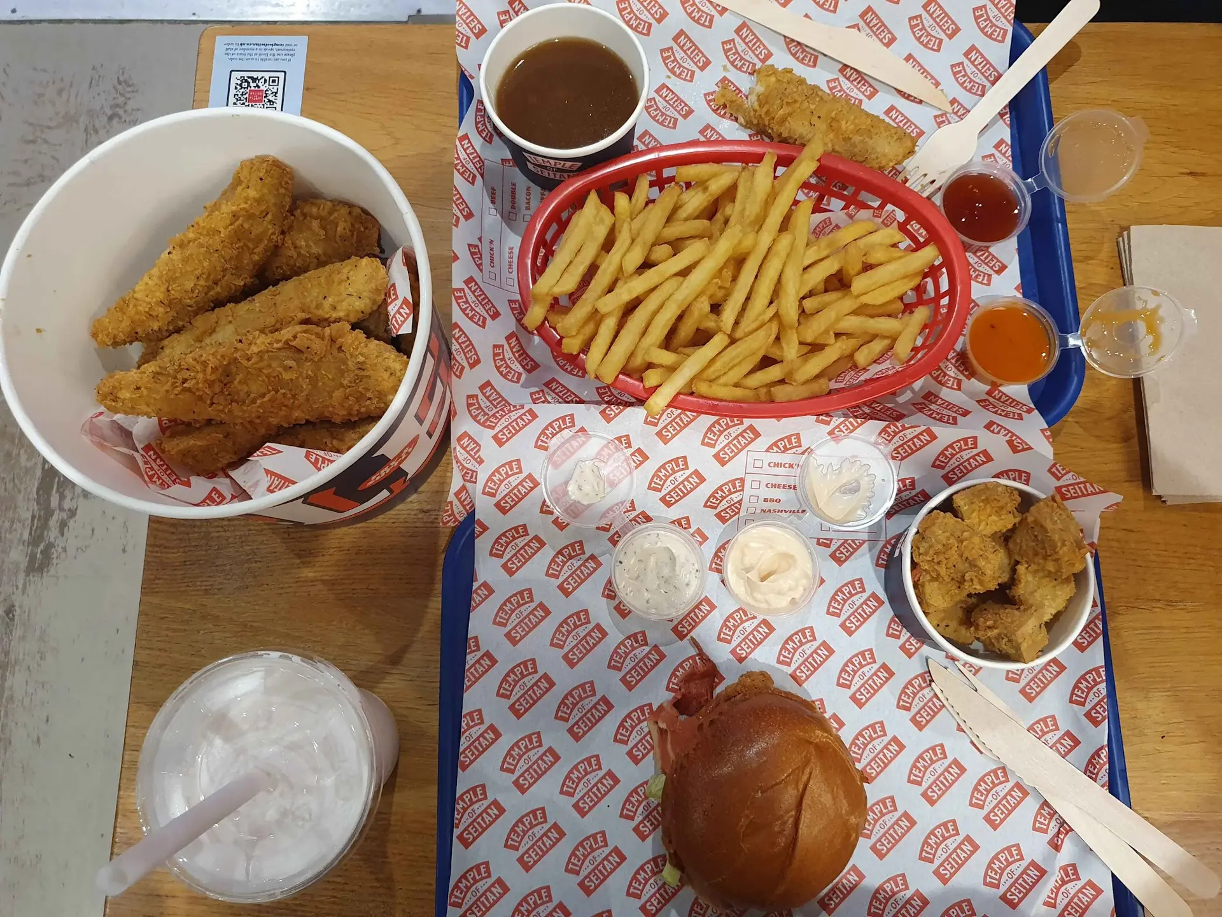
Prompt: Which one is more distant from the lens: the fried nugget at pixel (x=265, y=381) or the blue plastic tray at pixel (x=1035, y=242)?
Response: blue plastic tray

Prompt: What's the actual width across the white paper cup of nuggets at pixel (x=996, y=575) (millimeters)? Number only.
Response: 93

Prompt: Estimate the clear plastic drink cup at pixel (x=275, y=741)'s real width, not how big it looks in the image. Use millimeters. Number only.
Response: 104

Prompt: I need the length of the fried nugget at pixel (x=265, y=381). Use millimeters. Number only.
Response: 134

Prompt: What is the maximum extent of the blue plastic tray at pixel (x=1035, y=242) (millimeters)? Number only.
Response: 362

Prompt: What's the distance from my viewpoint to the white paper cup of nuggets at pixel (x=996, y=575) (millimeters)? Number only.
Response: 413

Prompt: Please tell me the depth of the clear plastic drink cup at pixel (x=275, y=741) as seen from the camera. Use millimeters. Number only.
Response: 392

